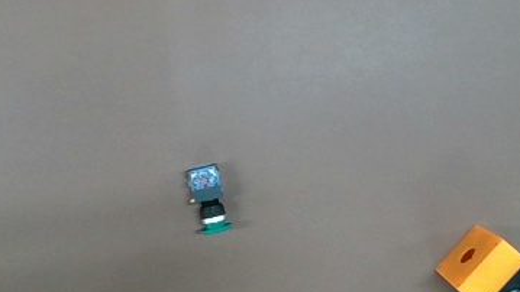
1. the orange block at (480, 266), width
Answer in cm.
6.8
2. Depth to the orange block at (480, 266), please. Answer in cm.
57.6
